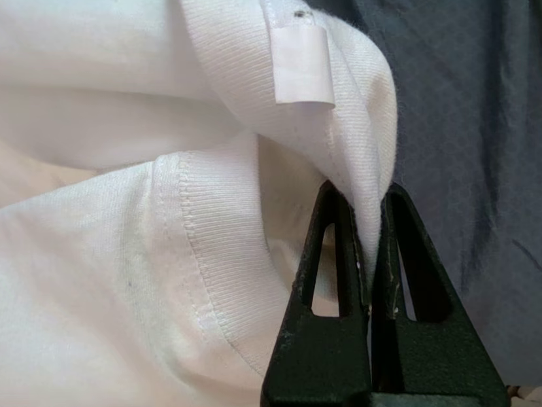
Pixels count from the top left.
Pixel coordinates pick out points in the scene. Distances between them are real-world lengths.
- What is the Euclidean distance between the spot at 476,21 and the spot at 510,156?
- 8.4 centimetres.
- Say which is more distant from the camera: the spot at 483,44 or the spot at 530,307.
- The spot at 530,307.
- Judging by depth only, is the spot at 519,315 nearer to the viewer than the spot at 476,21? (Y/N)
- N.
- Camera-to-spot at 522,377 range?
- 30.1 centimetres.
- How far is the spot at 517,97 from me, looking through this camera?
- 23.4 centimetres.
- Straight-line distance, the spot at 483,44 to the spot at 519,315?
- 18.7 centimetres.
